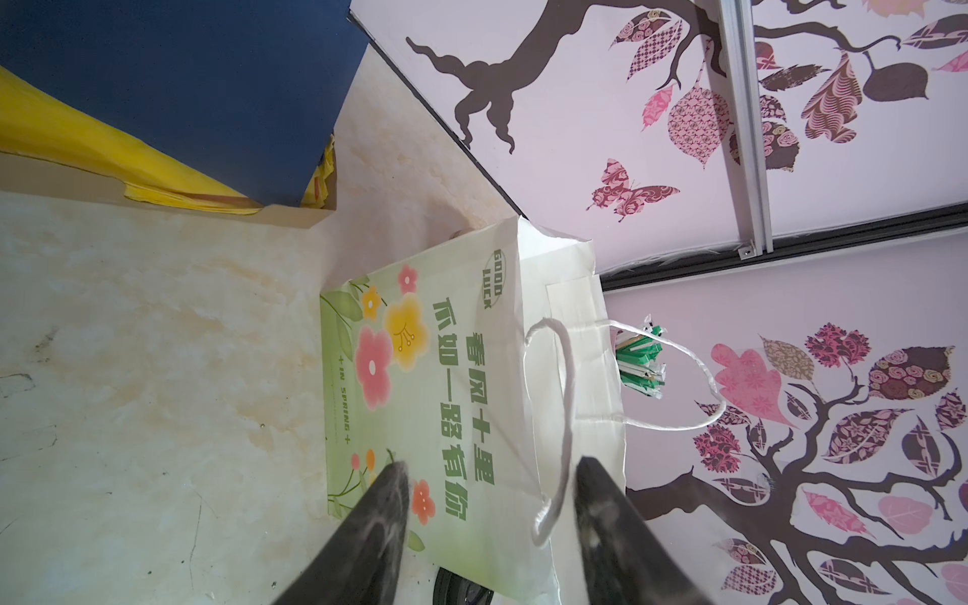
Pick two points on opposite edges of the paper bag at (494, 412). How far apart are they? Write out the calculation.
True size: about 28.2 cm
Edges: (325, 418), (621, 408)
Apparent size = sqrt((621 - 325)^2 + (418 - 408)^2) = 296 px
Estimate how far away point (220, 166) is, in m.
0.277
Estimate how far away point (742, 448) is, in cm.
66.7
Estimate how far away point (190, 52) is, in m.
0.259
